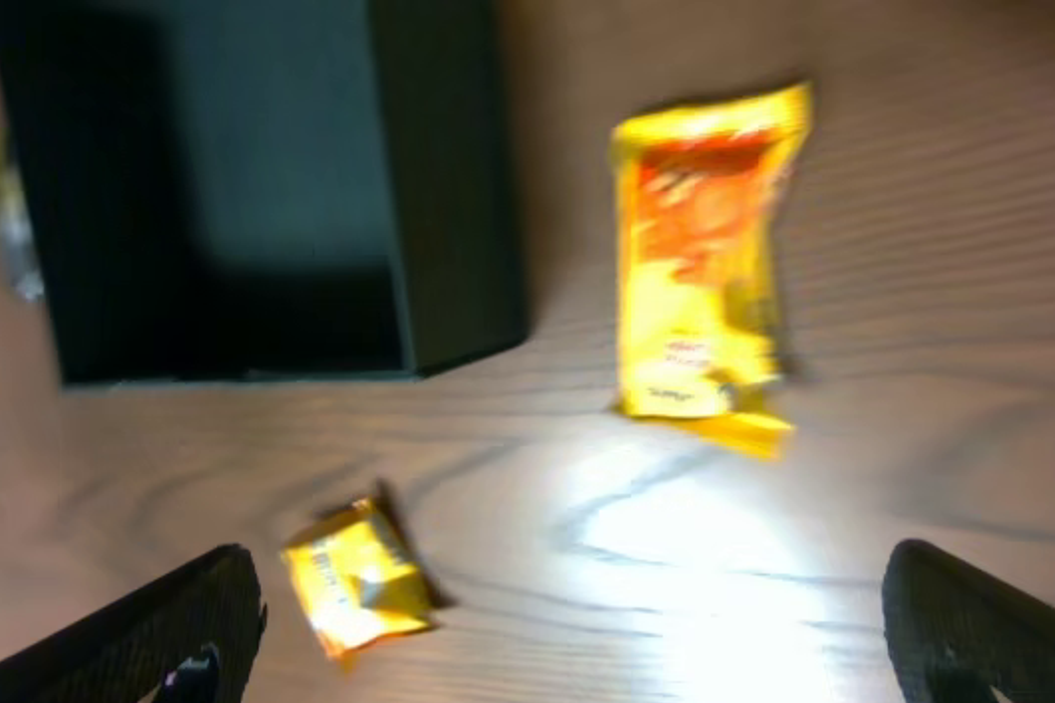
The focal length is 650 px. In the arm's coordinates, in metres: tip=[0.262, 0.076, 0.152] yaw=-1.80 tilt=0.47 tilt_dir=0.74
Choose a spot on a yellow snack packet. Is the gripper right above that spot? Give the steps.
Yellow snack packet: pixel (701, 158)
Going straight down, the gripper lands at: (718, 398)
Gap right in the image ≈ -0.011 m
Gap up in the image ≈ 0.079 m
Image right, in the arm's axes = (cos(yaw), sin(yaw)) = (cos(-1.80), sin(-1.80)) = (-0.227, -0.974)
Image up, in the arm's axes = (-sin(yaw), cos(yaw)) = (0.974, -0.227)
Move = gap right × image right + gap up × image up = -0.011 × (-0.227, -0.974) + 0.079 × (0.974, -0.227) = (0.079, -0.007) m
New position = tip + move = (0.262, 0.076) + (0.079, -0.007) = (0.341, 0.069) m
Distance to move = √(0.079² + (-0.007)²) = 0.079 m
Lined up (within 0.02 m)? 0.079 ≥ 0.02, so no
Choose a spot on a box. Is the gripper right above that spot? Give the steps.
Box: pixel (259, 138)
Going straight down, the gripper lands at: (718, 398)
Gap right in the image ≈ -0.230 m
Gap up in the image ≈ 0.100 m
Image right, in the arm's axes = (cos(yaw), sin(yaw)) = (cos(-1.80), sin(-1.80)) = (-0.227, -0.974)
Image up, in the arm's axes = (-sin(yaw), cos(yaw)) = (0.974, -0.227)
Move = gap right × image right + gap up × image up = -0.230 × (-0.227, -0.974) + 0.100 × (0.974, -0.227) = (0.150, 0.201) m
New position = tip + move = (0.262, 0.076) + (0.150, 0.201) = (0.412, 0.277) m
Distance to move = √(0.150² + 0.201²) = 0.251 m
Lined up (within 0.02 m)? 0.251 ≥ 0.02, so no
